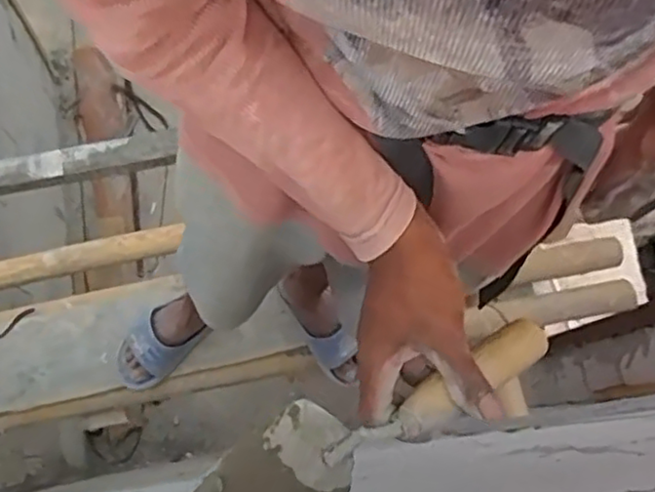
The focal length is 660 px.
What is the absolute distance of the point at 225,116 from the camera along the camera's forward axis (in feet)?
1.29

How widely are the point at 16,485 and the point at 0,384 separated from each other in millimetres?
903

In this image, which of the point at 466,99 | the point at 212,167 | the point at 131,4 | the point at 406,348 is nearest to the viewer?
the point at 131,4

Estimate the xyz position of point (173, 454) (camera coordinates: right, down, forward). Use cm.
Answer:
(-64.9, 87.0, 263.8)

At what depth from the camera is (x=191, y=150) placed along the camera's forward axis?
56.1cm

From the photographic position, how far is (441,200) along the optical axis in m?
0.49

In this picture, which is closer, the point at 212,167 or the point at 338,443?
the point at 338,443

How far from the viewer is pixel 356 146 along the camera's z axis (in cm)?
41.6

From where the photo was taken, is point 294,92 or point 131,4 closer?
point 131,4

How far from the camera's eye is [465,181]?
459 millimetres

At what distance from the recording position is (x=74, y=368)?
119.6 cm

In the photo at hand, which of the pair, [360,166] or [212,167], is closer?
[360,166]

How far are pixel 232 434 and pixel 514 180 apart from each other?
230.5cm

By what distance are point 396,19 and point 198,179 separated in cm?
33.7

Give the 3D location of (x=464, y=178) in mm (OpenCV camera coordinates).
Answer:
(88, -43, 458)

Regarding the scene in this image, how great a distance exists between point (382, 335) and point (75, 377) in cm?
93.8

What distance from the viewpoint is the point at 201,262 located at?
2.353 ft

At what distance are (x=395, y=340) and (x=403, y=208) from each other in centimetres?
8.5

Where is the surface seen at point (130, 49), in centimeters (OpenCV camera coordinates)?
(-10.9, -10.6, 36.1)

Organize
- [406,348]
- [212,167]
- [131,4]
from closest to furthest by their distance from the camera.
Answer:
1. [131,4]
2. [406,348]
3. [212,167]

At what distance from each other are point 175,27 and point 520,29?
7.06 inches

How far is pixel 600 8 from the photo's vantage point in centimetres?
26.8

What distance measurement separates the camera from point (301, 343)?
4.237ft
